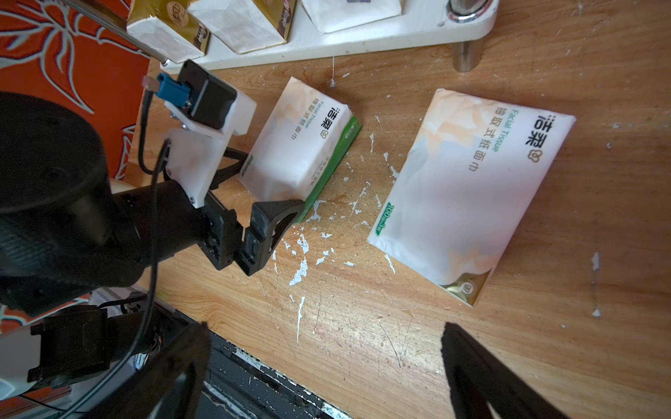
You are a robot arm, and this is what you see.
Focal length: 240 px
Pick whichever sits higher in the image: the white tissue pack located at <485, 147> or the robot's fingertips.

the white tissue pack located at <485, 147>

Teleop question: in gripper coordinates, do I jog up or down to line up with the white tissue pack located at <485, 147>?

up

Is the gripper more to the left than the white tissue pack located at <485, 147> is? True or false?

true

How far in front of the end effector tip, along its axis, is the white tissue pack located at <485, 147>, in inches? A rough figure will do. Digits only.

4

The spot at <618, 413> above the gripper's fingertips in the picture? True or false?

false

